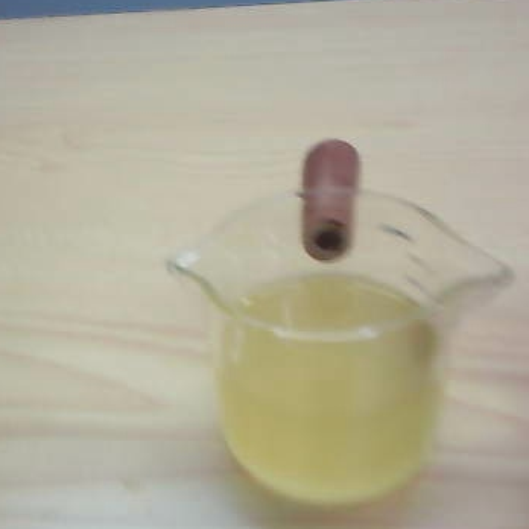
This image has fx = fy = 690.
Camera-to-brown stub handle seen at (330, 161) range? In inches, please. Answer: 8.5
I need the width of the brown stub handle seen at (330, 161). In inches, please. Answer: 0.6
